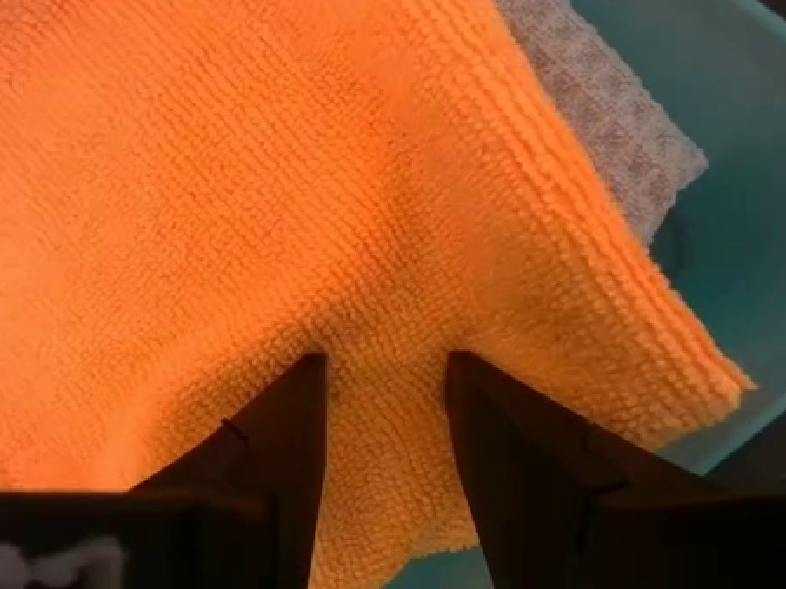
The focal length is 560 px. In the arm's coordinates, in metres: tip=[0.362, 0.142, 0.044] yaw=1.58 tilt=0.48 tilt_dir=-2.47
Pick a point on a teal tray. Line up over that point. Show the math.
Teal tray: pixel (764, 172)
Going straight down, the gripper lands at: (384, 374)
Gap right in the picture ≈ 0.080 m
Gap up in the picture ≈ 0.044 m
Picture right, in the arm's axes = (cos(yaw), sin(yaw)) = (cos(1.58), sin(1.58)) = (-0.009, 1.000)
Picture up, in the arm's axes = (-sin(yaw), cos(yaw)) = (-1.000, -0.009)
Move = gap right × picture right + gap up × picture up = 0.080 × (-0.009, 1.000) + 0.044 × (-1.000, -0.009) = (-0.045, 0.080) m
Target = tip + move = (0.362, 0.142) + (-0.045, 0.080) = (0.317, 0.222) m
Distance to move = √((-0.045)² + 0.080²) = 0.092 m
Already lined up (within 0.02 m)? 0.092 ≥ 0.02, so no
